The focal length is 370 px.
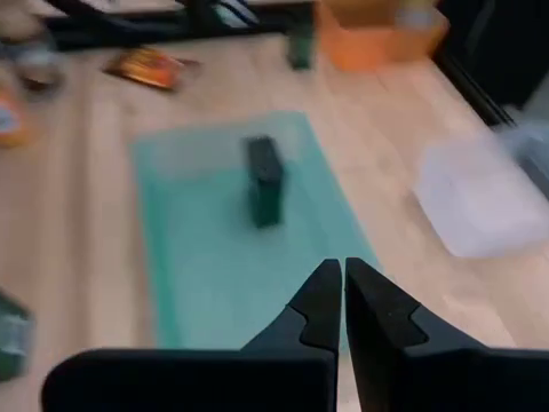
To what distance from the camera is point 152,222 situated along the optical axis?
0.407 metres

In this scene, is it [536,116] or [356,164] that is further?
[536,116]

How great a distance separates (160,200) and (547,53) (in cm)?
192.5

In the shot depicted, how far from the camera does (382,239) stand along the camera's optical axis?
402mm

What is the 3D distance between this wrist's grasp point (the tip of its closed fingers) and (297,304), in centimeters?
3.8

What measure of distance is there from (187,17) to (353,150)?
351mm

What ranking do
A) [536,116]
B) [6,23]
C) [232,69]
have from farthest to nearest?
1. [536,116]
2. [232,69]
3. [6,23]

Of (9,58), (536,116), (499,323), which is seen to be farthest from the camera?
(536,116)

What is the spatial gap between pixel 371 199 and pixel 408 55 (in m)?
0.304

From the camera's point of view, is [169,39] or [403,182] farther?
[169,39]

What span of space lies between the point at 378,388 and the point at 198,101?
0.507 meters

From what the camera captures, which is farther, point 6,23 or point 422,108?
point 422,108

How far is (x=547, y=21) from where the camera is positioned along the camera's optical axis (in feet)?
4.730

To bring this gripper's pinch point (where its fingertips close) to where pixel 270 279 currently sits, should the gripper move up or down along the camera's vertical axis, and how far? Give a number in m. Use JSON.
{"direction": "down", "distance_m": 0.055}

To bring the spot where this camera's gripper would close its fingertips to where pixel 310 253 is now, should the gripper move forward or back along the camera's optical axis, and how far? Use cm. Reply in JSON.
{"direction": "forward", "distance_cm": 28.2}

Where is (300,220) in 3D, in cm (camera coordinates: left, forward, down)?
(-3.0, 41.4, 1.6)

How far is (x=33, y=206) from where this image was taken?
0.415m

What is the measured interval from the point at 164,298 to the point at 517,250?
0.384m

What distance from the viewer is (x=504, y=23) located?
1.411 meters

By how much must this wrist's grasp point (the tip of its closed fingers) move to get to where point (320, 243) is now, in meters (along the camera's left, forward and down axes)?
(-0.031, 0.289, 0.021)

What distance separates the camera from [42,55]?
1.552 ft

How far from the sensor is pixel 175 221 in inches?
16.12

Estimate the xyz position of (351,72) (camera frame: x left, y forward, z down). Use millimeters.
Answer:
(-124, 581, -213)

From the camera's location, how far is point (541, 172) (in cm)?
43.6

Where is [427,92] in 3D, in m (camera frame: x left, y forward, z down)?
(-0.239, 0.558, -0.178)

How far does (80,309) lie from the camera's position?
0.351m

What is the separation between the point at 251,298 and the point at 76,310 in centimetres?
15.8
